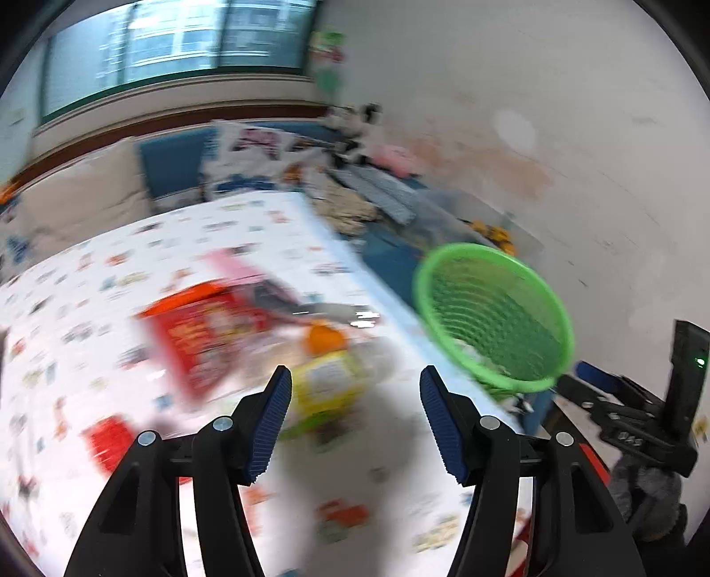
Which object has the greater depth, point (214, 378) or point (376, 118)? Tell me briefly.
Answer:
Looks like point (376, 118).
which is nearer, point (425, 476) or point (570, 263)
Tell me briefly.
Answer:
I'd say point (425, 476).
distance camera point (404, 207)
Tell me briefly.
Answer:
100.5 cm or so.
Tell me how far into the scene point (161, 293) sits, measured from the camera. Tell me briefly.
Answer:
Point (161, 293) sits about 28.5 cm away.
